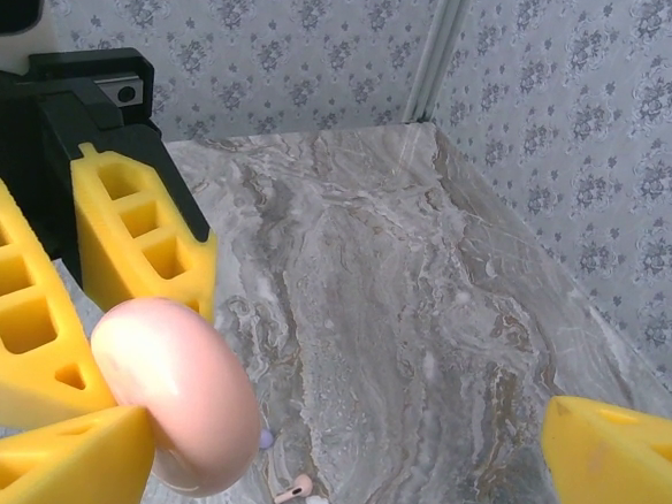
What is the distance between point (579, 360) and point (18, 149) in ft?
1.81

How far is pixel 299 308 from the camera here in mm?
495

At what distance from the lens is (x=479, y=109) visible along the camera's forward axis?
2.411ft

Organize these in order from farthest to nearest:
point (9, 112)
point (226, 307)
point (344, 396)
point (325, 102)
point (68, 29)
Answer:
point (325, 102)
point (68, 29)
point (226, 307)
point (344, 396)
point (9, 112)

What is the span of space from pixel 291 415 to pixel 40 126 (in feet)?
1.14

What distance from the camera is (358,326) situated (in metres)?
0.49

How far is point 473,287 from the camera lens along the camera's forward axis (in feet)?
1.84

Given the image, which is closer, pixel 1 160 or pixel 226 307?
pixel 1 160

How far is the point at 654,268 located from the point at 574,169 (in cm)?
15.9

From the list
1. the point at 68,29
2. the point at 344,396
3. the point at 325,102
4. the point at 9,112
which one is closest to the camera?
the point at 9,112

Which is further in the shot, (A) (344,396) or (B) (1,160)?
(A) (344,396)

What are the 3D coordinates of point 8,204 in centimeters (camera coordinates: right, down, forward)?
(-7.5, -1.1, 10.3)

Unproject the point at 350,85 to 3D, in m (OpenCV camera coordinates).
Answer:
(0.025, -0.291, 0.784)

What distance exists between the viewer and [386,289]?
1.751 feet

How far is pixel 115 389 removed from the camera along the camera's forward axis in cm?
9.8

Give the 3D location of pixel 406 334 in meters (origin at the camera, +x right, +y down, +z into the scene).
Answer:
(0.078, 0.091, 0.494)

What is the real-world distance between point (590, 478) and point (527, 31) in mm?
685

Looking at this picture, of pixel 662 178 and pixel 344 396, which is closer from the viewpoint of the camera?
pixel 344 396

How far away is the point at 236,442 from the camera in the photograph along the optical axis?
9.3cm

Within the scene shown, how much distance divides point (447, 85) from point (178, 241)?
780mm

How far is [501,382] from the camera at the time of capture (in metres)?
0.47

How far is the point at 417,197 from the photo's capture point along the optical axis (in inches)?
26.16

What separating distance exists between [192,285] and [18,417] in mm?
47
